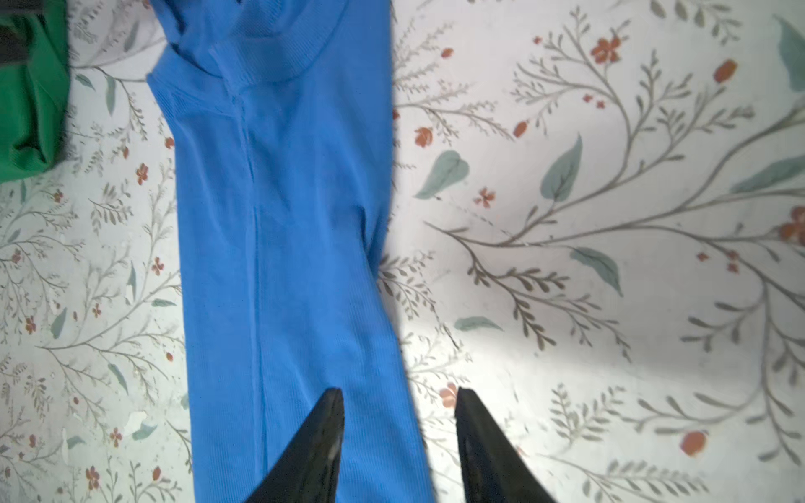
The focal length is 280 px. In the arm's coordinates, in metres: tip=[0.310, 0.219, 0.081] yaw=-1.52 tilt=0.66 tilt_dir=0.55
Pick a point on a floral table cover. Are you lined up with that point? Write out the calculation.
Floral table cover: pixel (591, 283)
Going straight down, the gripper lands at: (438, 354)
Error right in the picture ~ 0.074 m
Error up in the picture ~ 0.036 m
Picture right, in the arm's axes = (cos(yaw), sin(yaw)) = (cos(-1.52), sin(-1.52)) = (0.051, -0.999)
Picture up, in the arm's axes = (-sin(yaw), cos(yaw)) = (0.999, 0.051)
Move = error right * picture right + error up * picture up = 0.074 * (0.051, -0.999) + 0.036 * (0.999, 0.051) = (0.040, -0.072) m
Goal = tip + move = (0.310, 0.219) + (0.040, -0.072) = (0.350, 0.147) m
Distance to move = sqrt(0.040**2 + (-0.072)**2) = 0.082 m
Lined up (within 0.02 m)? 0.082 >= 0.02, so no
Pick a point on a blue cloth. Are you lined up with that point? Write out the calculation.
Blue cloth: pixel (269, 81)
Going straight down, the gripper lands at: (438, 354)
Error right in the picture ~ -0.098 m
Error up in the picture ~ 0.155 m
Picture right, in the arm's axes = (cos(yaw), sin(yaw)) = (cos(-1.52), sin(-1.52)) = (0.051, -0.999)
Picture up, in the arm's axes = (-sin(yaw), cos(yaw)) = (0.999, 0.051)
Move = error right * picture right + error up * picture up = -0.098 * (0.051, -0.999) + 0.155 * (0.999, 0.051) = (0.150, 0.106) m
Goal = tip + move = (0.310, 0.219) + (0.150, 0.106) = (0.460, 0.325) m
Distance to move = sqrt(0.150**2 + 0.106**2) = 0.184 m
Lined up (within 0.02 m)? 0.184 >= 0.02, so no
